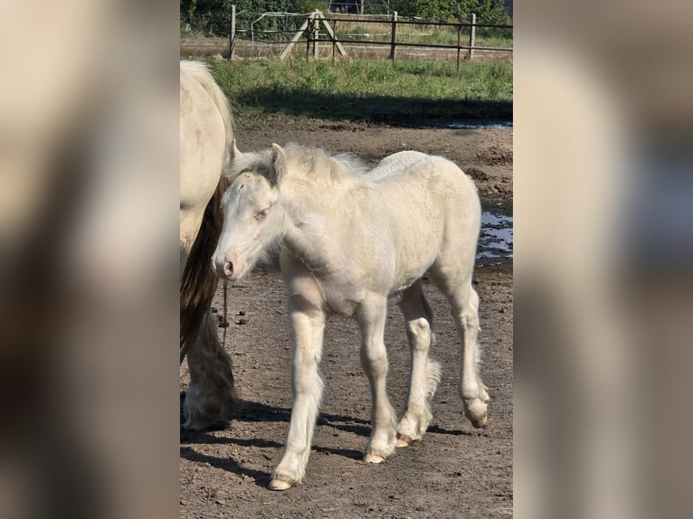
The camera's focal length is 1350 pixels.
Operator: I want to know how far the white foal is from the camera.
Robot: Estimated at 14.2 ft.
